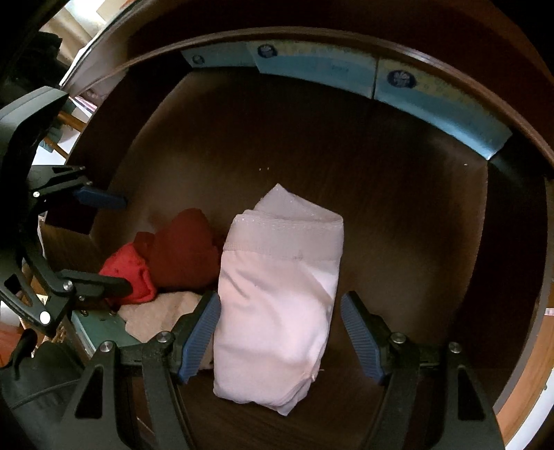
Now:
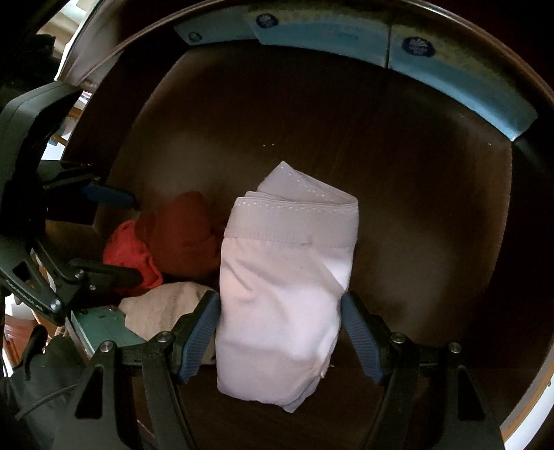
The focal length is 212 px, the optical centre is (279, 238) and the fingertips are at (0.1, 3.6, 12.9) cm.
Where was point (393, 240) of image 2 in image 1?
[375, 254]
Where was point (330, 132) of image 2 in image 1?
[321, 157]
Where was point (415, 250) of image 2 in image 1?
[396, 263]
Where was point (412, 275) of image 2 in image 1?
[394, 286]
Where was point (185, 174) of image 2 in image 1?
[185, 193]
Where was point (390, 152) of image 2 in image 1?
[373, 175]
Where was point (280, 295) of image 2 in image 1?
[274, 303]
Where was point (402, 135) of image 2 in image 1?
[385, 160]
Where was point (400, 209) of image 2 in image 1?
[382, 226]
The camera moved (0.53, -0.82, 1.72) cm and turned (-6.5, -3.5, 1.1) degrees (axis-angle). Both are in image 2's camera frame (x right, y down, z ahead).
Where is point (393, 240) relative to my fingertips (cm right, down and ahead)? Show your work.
Match in image 1: (375, 254)
Lens distortion: too large to triangulate
Depth ≈ 14.7 cm
Right of the camera ≈ 8.8 cm
Down from the camera ≈ 0.2 cm
From the fingertips = (right, down, depth) − fingertips = (8.8, 0.2, 14.7) − (0.1, 3.6, 12.9) = (8.7, -3.4, 1.8) cm
Between the fingers? no
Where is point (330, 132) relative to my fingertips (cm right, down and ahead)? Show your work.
Match in image 1: (321, 157)
Lens distortion: too large to triangulate
Depth ≈ 16.5 cm
Right of the camera ≈ 4.5 cm
Down from the camera ≈ -9.3 cm
From the fingertips = (right, down, depth) − fingertips = (4.5, -9.3, 16.5) − (0.1, 3.6, 12.9) = (4.4, -12.9, 3.6) cm
Between the fingers? no
